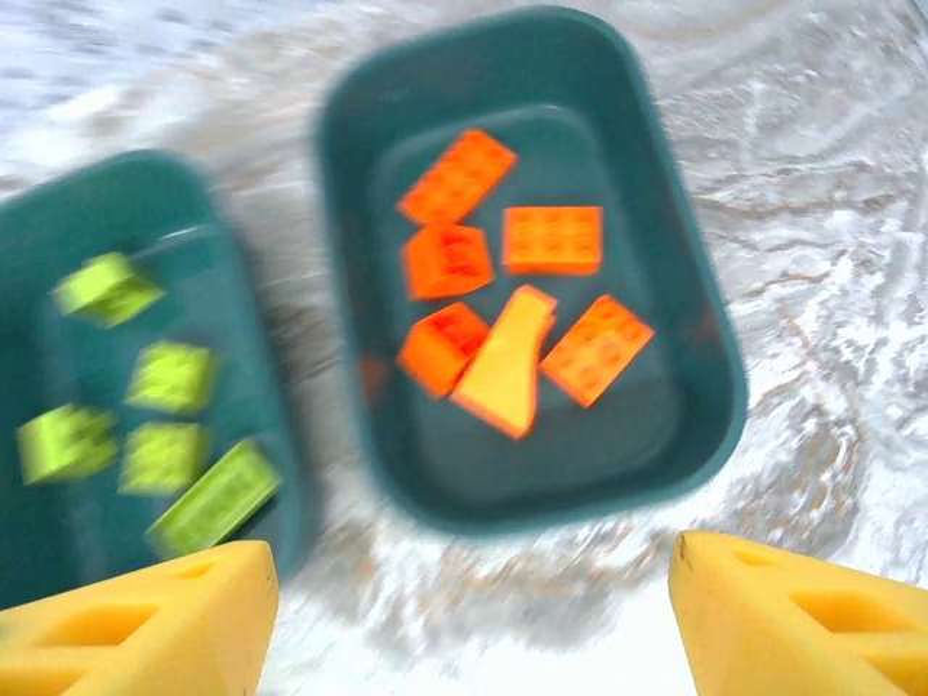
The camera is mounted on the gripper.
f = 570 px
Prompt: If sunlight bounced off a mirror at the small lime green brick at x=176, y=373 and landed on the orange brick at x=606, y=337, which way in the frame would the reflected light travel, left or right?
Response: Right.

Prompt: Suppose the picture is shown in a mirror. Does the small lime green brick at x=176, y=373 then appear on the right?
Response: Yes.

